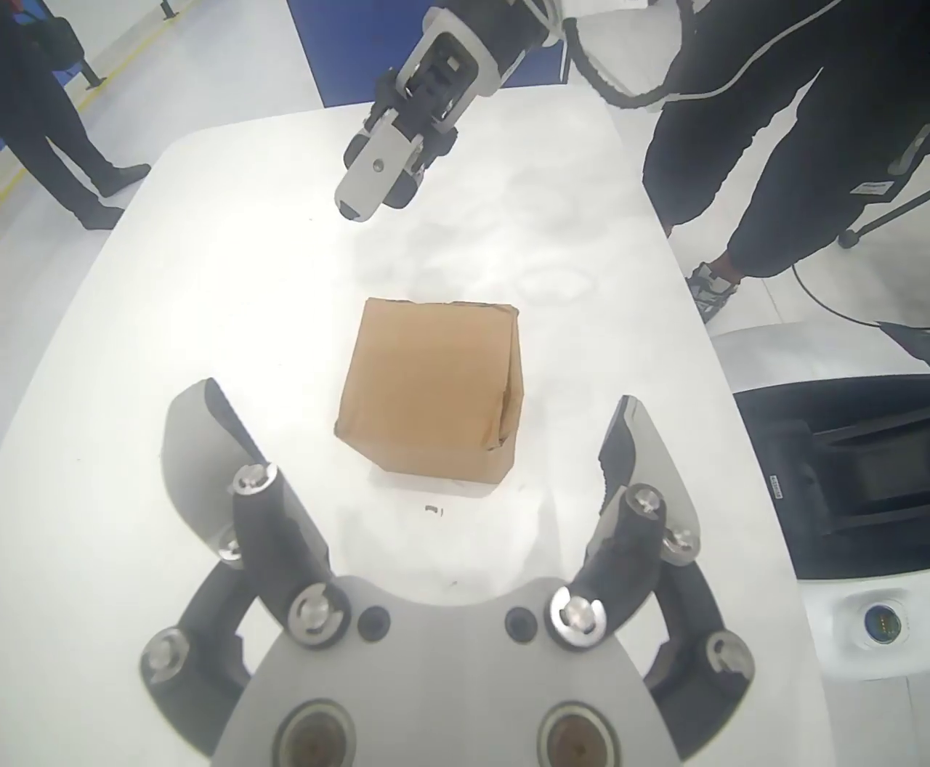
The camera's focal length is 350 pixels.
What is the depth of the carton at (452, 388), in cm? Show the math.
Actual size ≈ 8.6 cm
Opposite edges: (346, 376), (522, 397)
Size in pixels = √((522 - 346)² + (397 - 376)²) = 177 px
Depth = focal length · actual size / size in pixels = 350 · 8.6 / 177 = 17.0 cm
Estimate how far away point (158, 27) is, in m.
2.797
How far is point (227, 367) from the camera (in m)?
0.284
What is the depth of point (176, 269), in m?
0.345
